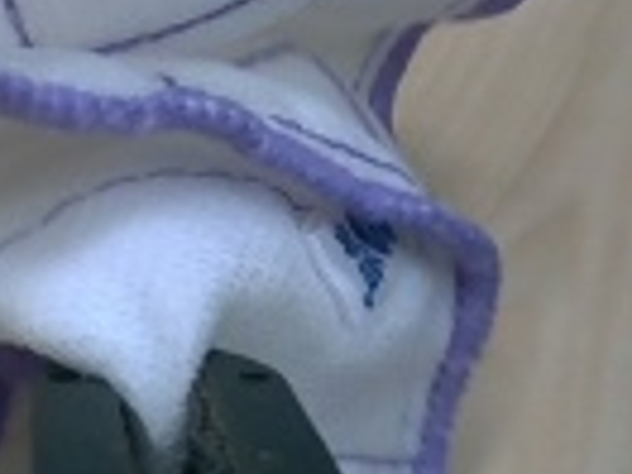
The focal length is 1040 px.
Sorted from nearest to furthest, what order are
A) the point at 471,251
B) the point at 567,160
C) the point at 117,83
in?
the point at 117,83 → the point at 471,251 → the point at 567,160

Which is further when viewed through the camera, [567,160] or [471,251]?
[567,160]

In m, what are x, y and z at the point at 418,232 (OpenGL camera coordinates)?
(0.011, 0.000, -0.124)

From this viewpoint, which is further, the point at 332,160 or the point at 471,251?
the point at 471,251

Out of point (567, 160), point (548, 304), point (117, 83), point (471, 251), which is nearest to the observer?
point (117, 83)

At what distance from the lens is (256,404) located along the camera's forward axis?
0.300ft

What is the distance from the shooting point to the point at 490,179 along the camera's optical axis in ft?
0.760

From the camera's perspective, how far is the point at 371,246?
0.404 feet

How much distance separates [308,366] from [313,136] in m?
0.026

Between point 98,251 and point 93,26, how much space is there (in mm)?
22

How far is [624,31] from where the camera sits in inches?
11.00

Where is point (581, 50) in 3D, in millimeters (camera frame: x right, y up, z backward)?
(59, 43, -271)

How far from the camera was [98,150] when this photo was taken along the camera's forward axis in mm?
104

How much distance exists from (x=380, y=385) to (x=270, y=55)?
4.3 centimetres

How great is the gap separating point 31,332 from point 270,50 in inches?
1.71

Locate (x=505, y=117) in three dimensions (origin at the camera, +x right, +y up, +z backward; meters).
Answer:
(0.039, 0.025, -0.247)

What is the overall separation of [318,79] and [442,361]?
0.139 feet

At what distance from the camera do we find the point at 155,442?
0.304 ft

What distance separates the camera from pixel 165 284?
0.098 meters

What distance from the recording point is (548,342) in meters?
0.203

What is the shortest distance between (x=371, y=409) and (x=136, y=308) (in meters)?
0.048

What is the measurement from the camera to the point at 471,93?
0.251 metres

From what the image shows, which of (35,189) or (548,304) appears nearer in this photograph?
(35,189)
